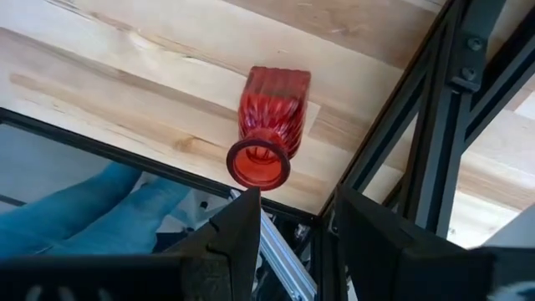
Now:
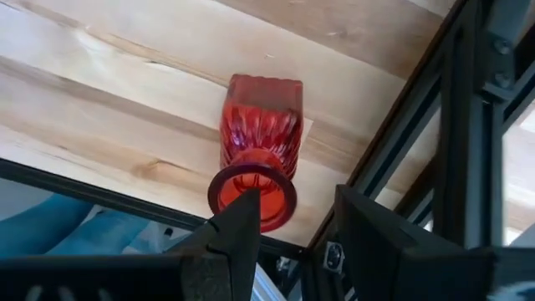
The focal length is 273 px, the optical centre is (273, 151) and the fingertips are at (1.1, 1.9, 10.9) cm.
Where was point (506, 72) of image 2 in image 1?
[475, 66]
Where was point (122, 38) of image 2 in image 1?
[165, 38]
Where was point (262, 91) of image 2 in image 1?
[274, 80]
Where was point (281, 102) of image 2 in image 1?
[289, 90]
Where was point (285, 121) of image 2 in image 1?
[288, 106]
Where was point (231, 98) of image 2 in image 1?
[249, 86]
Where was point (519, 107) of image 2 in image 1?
[509, 92]
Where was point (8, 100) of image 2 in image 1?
[81, 88]
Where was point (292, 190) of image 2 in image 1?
[288, 159]
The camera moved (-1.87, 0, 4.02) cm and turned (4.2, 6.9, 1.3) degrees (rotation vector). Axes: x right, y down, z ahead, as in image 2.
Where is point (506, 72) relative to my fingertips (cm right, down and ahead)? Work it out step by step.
Match in image 1: (475, 66)
Lens distortion: small
Without the rotation = (475, 66) rotated by (-4.2, -6.9, -1.3) degrees = (423, 89)
Parallax in x = 423 - 506 = -83 px
Pixels from centre = 423 - 273 = 150 px
Depth = (focal length · move right - pixels from centre · move ahead) / parallax = (273 · (-1.87) - 150 · 4.02) / (-83) = (-510.51 - 603) / (-83) = -1113.51 / (-83) = 13.4 cm
Right of the camera ≈ 11.6 cm
Down from the camera ≈ -3.9 cm
Offset = (right, down, depth) - fingertips = (11.6, -3.9, 13.4) - (1.1, 1.9, 10.9) = (10.5, -5.8, 2.5) cm
If I closed now, would that point be between the fingertips? no
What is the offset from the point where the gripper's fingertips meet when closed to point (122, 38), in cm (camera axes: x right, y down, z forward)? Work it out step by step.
Match in image 1: (165, 38)
Lens distortion: small
Without the rotation = (165, 38) rotated by (-4.2, -6.9, -1.3) degrees = (126, 58)
Parallax in y = 58 - 38 = 20 px
Pixels from centre = 58 - 151 = -93 px
Depth = (focal length · move down - pixels from centre · move ahead) / parallax = (273 · 0 - (-93) · 4.02) / 20 = (0 - (-373.86)) / 20 = 373.86 / 20 = 18.7 cm
Right of the camera ≈ -10.5 cm
Down from the camera ≈ -7.8 cm
Offset = (right, down, depth) - fingertips = (-10.5, -7.8, 18.7) - (1.1, 1.9, 10.9) = (-11.6, -9.7, 7.8) cm
If I closed now, would that point be between the fingertips? no
